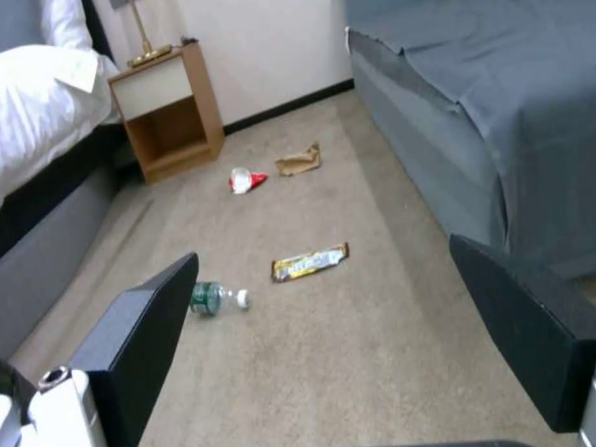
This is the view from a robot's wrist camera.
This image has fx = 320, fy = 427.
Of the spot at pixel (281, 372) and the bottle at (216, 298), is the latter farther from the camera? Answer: Yes
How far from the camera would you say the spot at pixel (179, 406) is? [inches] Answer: Roughly 24.9 in
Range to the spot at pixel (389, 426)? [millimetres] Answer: Roughly 489 mm
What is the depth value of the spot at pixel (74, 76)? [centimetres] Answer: Roughly 125.9 cm
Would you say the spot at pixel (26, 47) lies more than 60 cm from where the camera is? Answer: Yes
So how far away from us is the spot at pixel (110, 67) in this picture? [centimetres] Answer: Roughly 168.9 cm
